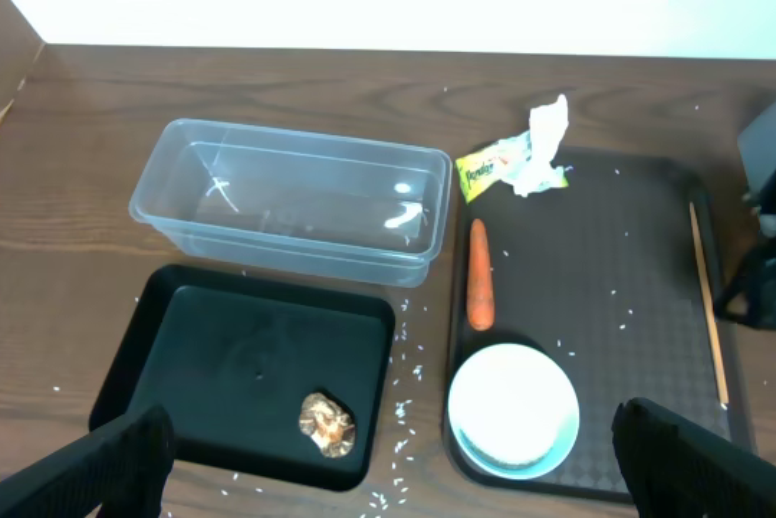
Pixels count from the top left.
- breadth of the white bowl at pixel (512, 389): 11.9cm
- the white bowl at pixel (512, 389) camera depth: 46.1cm
